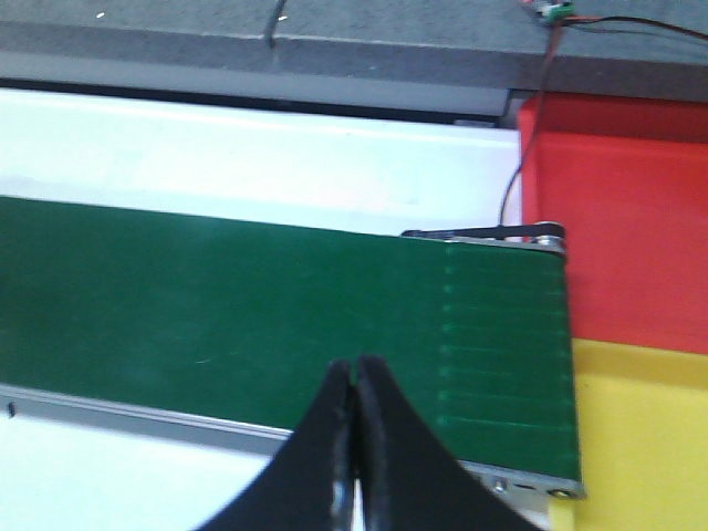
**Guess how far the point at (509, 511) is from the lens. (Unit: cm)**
6.2 cm from the camera.

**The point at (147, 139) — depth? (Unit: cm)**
About 56.2 cm.

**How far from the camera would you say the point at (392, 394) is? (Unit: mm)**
Around 94 mm.

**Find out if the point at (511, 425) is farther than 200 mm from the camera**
yes

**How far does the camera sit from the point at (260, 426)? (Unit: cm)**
Close to 32.2 cm.

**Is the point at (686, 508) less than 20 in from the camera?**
yes

